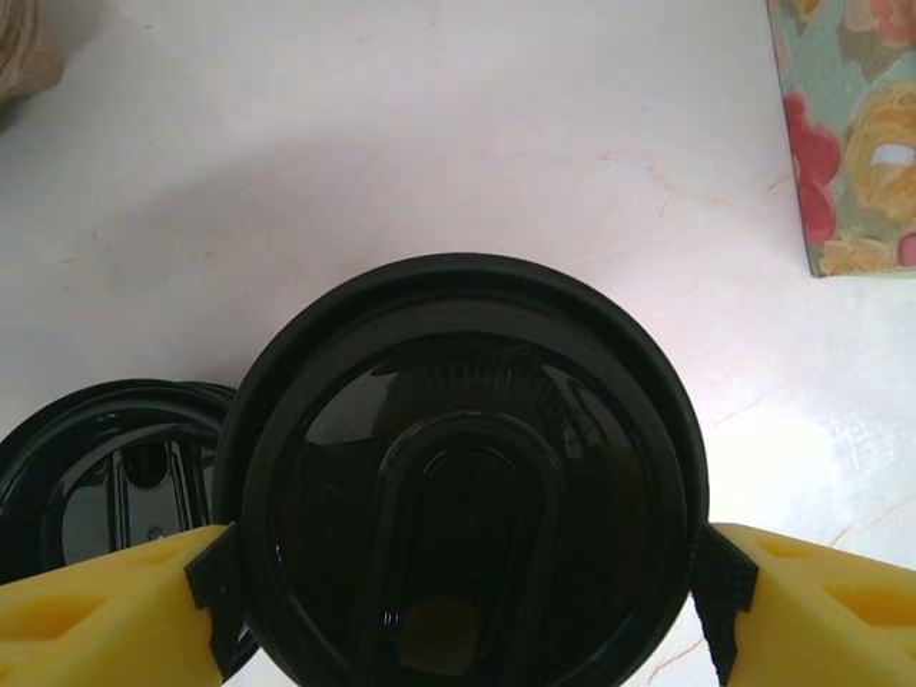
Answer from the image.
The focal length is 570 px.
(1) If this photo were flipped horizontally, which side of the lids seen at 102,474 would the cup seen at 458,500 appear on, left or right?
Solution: left
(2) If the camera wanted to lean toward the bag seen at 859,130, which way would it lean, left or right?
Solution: right
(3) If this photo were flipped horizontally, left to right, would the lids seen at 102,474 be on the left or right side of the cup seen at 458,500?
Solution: right
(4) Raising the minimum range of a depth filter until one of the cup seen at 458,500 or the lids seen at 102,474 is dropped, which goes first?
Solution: the cup
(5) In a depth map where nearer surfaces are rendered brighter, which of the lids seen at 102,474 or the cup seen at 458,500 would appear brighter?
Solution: the cup
